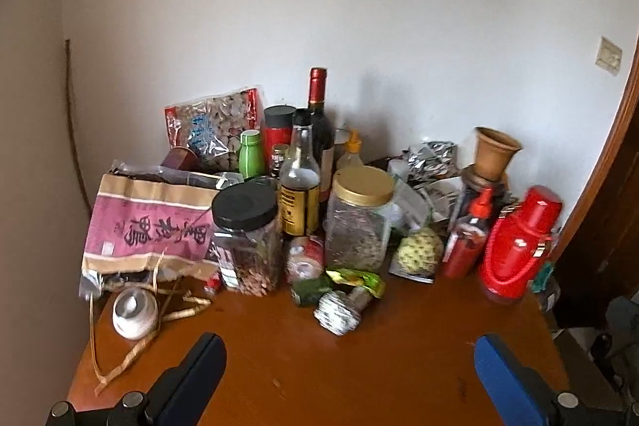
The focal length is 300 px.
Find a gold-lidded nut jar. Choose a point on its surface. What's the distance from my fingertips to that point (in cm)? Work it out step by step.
Where the fingertips would meet: at (349, 330), depth ≈ 13.1 cm
Gold-lidded nut jar: at (359, 216), depth ≈ 40.5 cm
Ahead = object depth − fingertip depth = 40.5 − 13.1 = 27.4 cm
Right of the fingertips ≈ 1.3 cm
Down from the fingertips ≈ -8.1 cm
Distance = √(ahead² + right² + down²) = √(27.4² + 1.3² + (-8.1)²) = 28.6 cm
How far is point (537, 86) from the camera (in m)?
0.508
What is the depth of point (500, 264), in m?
0.426
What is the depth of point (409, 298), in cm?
46.0
